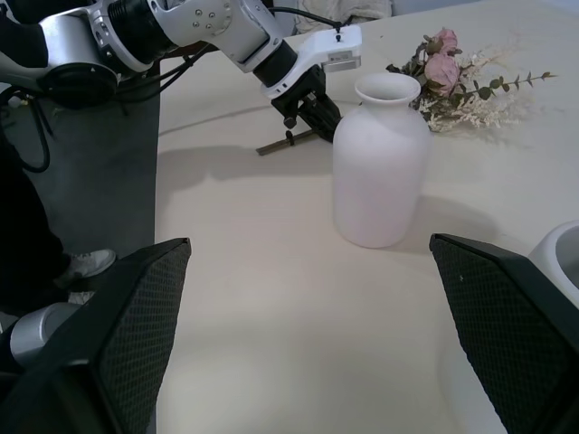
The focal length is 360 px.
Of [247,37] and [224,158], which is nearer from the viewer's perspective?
[247,37]

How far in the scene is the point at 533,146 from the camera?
0.417 meters

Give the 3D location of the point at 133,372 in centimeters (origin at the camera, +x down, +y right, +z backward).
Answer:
(2.8, -2.7, -6.3)

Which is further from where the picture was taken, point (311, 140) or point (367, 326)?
point (311, 140)

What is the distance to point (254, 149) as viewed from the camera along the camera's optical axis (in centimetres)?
45.4

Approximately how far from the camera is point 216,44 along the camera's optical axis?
0.342 m

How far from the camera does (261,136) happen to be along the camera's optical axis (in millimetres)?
473

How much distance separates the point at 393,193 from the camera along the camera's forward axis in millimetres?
285

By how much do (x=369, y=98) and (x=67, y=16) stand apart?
10.58 inches

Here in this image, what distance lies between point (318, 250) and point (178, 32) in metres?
0.231

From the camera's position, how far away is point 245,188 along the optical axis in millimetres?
404

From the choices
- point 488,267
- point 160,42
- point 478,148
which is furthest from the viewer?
point 478,148

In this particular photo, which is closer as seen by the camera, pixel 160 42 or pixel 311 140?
pixel 160 42

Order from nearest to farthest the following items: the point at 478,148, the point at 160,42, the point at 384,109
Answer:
the point at 384,109 < the point at 160,42 < the point at 478,148

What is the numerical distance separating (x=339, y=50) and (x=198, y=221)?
228 millimetres

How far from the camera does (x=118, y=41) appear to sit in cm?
31.3

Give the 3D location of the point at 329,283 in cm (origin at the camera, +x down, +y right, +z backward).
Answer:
(5.9, 4.0, -30.8)

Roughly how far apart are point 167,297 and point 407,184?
24.0 centimetres

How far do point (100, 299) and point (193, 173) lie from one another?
38.0 centimetres

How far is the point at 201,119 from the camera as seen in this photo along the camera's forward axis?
0.517 m

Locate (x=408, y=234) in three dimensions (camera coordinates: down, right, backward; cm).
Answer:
(1.9, 11.9, -33.9)

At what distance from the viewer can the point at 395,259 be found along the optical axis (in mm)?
321
